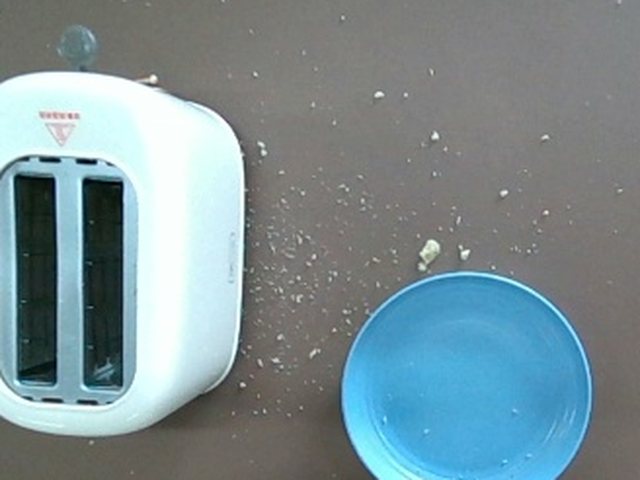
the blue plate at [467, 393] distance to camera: 60 cm
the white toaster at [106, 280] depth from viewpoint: 49 cm
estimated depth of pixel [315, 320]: 62 cm
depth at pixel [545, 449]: 58 cm
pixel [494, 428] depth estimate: 59 cm
